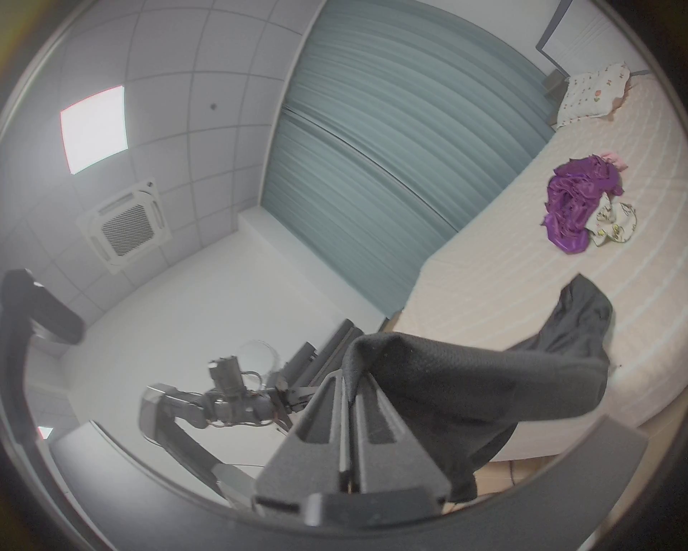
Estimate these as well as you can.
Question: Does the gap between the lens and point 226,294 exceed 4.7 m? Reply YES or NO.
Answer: NO

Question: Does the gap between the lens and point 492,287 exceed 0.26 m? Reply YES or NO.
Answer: YES

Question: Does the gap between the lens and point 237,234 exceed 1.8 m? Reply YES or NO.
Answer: YES

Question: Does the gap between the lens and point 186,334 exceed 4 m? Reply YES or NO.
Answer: NO

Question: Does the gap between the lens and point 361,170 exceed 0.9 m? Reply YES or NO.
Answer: YES

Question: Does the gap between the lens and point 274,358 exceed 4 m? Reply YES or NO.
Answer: NO

